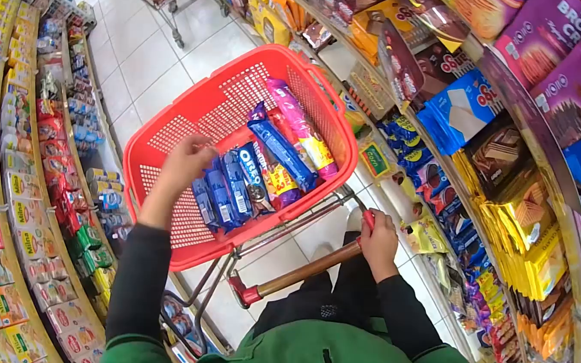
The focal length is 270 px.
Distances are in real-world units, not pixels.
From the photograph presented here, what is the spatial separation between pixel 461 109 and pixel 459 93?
0.084 ft

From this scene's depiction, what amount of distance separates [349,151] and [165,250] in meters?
0.285

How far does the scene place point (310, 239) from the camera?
1.098m

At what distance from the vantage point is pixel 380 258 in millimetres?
425

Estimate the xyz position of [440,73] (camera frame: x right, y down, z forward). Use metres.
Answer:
(0.266, -0.192, 0.387)

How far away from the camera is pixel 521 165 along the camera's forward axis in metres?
0.326

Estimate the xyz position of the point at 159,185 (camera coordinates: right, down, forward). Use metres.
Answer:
(-0.163, 0.004, 0.303)

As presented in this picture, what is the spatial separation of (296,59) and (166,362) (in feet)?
1.539

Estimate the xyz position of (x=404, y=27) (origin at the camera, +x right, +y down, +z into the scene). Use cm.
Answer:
(22.0, -29.3, 40.8)

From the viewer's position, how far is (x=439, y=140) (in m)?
0.386

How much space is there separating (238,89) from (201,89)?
0.079 m

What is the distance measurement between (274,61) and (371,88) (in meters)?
0.274

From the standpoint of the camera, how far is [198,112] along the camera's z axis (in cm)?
49.5

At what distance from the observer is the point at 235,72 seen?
45.1 centimetres

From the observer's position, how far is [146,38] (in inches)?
50.52

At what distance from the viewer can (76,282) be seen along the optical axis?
2.040 ft

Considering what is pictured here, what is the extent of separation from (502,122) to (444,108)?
12.9 centimetres

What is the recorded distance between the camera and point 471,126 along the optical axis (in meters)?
0.329
